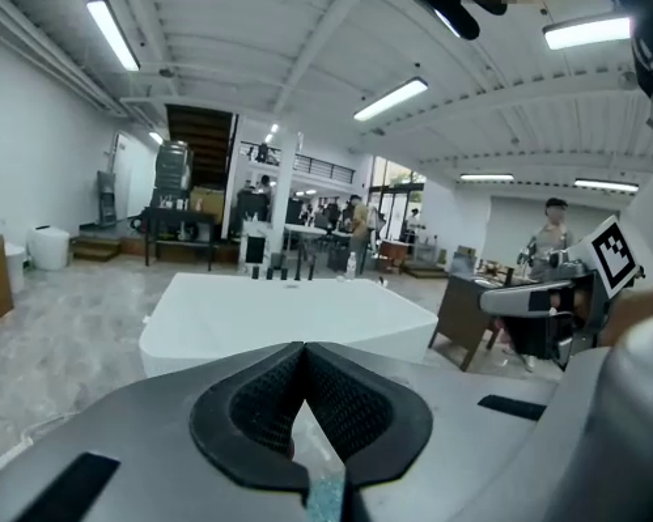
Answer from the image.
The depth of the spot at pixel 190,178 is 2.94 m.
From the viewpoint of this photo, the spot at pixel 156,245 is 2.45 m away.
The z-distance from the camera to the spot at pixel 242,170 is 3.87 m.
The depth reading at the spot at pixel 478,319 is 1.45 m.
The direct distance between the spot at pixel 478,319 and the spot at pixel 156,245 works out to 4.12 m.
